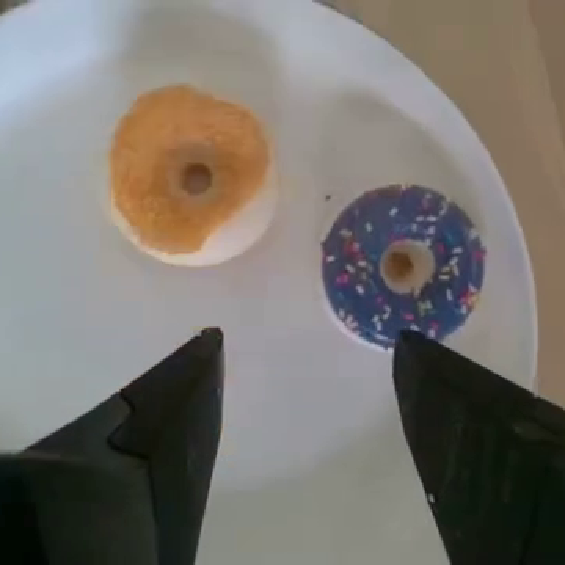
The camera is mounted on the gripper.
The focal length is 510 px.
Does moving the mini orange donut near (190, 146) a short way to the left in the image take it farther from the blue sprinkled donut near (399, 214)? Yes.
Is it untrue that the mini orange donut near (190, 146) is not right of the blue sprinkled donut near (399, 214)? No.
